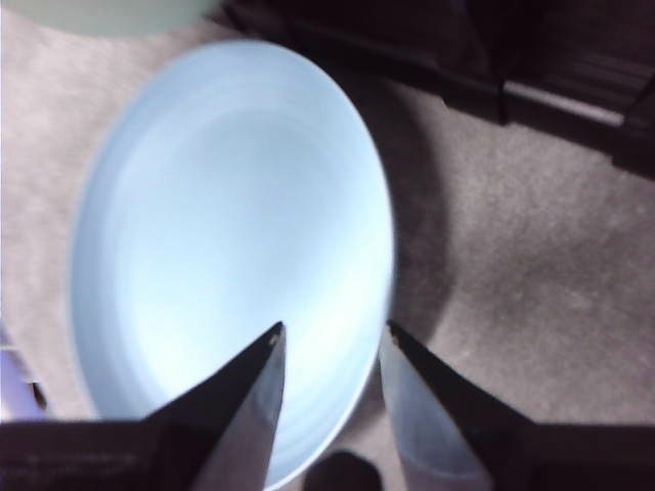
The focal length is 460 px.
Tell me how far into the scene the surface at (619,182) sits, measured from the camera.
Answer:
5.7 inches
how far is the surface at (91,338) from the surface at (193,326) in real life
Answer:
2.4 inches
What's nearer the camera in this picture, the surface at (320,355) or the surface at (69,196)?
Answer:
the surface at (320,355)
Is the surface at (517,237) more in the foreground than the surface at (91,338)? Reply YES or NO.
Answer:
YES
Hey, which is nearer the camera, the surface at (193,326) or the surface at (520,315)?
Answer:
the surface at (520,315)
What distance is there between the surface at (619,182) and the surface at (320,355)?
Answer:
4.9 inches
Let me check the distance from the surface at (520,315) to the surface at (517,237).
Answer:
1.0 inches
